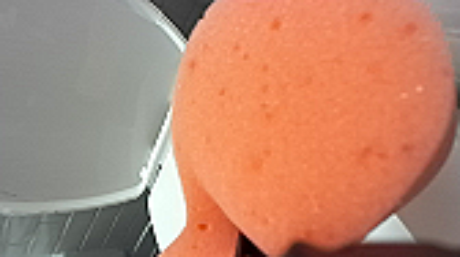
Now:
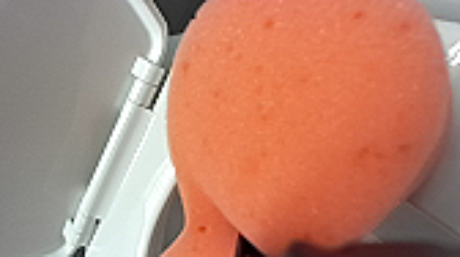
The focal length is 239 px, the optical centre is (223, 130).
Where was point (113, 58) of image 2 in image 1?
[167, 72]
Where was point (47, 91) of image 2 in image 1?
[135, 91]
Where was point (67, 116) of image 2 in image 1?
[143, 105]
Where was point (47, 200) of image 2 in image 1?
[132, 154]
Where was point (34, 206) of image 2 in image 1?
[125, 156]
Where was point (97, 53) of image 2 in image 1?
[159, 70]
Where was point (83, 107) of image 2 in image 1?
[151, 100]
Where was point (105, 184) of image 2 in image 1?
[163, 144]
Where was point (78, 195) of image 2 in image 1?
[147, 152]
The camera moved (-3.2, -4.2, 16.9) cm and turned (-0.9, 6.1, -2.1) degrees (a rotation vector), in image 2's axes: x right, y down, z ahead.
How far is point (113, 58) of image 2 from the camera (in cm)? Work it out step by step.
Same point in image 1: (167, 72)
Lens distortion: small
Without the rotation = (167, 72) rotated by (0.9, -6.1, 2.1) degrees = (141, 64)
Shift in x = 141 − 113 = 28 px
Pixels from centre = 141 − 223 = -82 px
Depth = (focal length × move right − pixels from centre × move ahead) / shift = (239 × (-3.2) − (-82) × 16.9) / 28 = (-764.8 − (-1385.8)) / 28 = 621 / 28 = 22.2 cm
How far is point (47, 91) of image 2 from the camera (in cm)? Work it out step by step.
Same point in image 1: (135, 91)
Lens distortion: small
Without the rotation = (135, 91) rotated by (0.9, -6.1, 2.1) degrees = (106, 81)
Shift in x = 106 − 47 = 59 px
Pixels from centre = 106 − 223 = -117 px
Depth = (focal length × move right − pixels from centre × move ahead) / shift = (239 × (-3.2) − (-117) × 16.9) / 59 = (-764.8 − (-1977.3)) / 59 = 1212.5 / 59 = 20.6 cm
